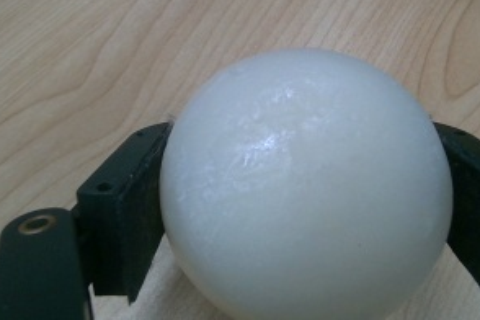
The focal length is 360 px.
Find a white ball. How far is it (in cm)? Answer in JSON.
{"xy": [306, 182], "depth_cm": 6.6}
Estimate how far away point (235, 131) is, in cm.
7.1
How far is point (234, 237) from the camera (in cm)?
6.5
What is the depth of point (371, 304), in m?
0.066
